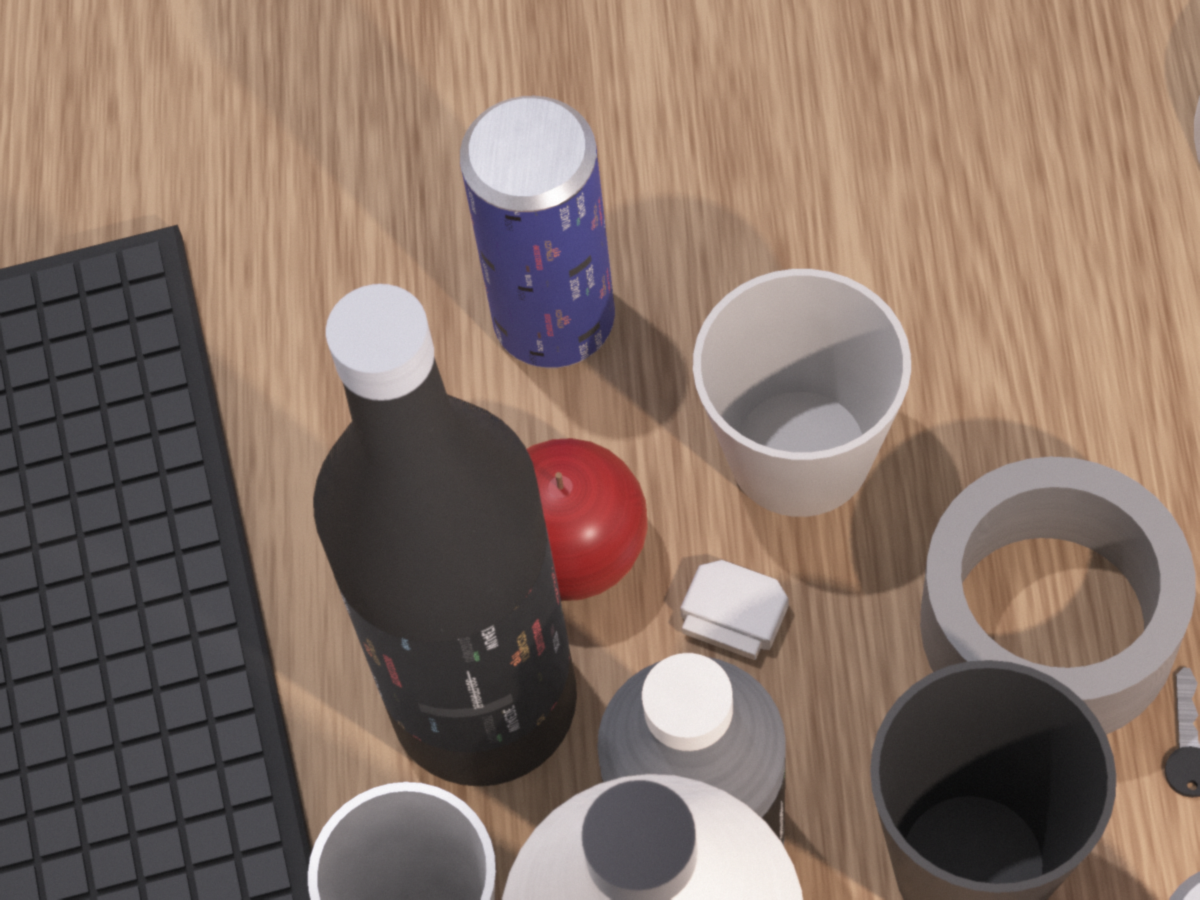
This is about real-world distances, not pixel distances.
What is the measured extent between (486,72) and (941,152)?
0.21 metres

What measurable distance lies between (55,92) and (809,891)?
1.668 ft

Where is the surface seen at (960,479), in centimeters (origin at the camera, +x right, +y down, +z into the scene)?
(14.9, 1.2, 103.5)

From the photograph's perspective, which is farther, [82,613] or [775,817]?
[82,613]

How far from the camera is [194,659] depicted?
1001mm

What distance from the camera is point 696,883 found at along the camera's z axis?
668 mm

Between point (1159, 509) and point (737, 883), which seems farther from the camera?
point (1159, 509)

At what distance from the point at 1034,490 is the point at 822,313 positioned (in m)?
0.11

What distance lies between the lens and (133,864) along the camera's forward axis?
3.163ft

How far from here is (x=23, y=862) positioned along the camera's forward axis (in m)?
0.97

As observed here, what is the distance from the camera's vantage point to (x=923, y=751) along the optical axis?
923 millimetres

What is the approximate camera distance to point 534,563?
852 mm

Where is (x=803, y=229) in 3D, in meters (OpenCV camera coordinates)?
(0.089, -0.097, 1.094)

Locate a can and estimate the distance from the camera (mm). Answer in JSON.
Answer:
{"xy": [540, 229], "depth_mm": 966}

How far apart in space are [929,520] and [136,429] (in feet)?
1.09

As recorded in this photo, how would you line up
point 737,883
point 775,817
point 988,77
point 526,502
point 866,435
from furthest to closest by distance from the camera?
point 988,77, point 866,435, point 775,817, point 526,502, point 737,883

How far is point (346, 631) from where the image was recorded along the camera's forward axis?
3.350ft

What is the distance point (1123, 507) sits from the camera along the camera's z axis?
972 millimetres
